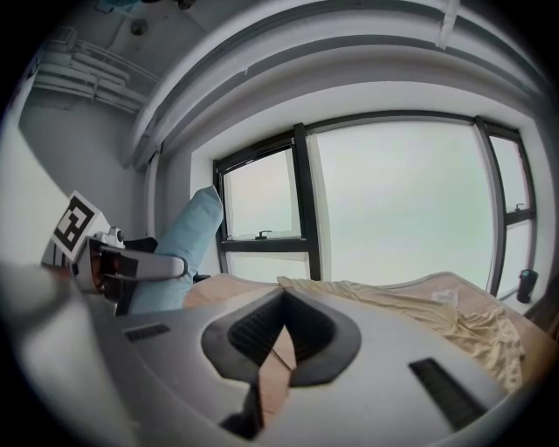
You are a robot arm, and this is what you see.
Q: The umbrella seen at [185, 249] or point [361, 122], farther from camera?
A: point [361, 122]
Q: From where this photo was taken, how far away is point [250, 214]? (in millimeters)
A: 1176 mm
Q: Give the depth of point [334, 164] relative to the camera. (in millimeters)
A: 876 mm
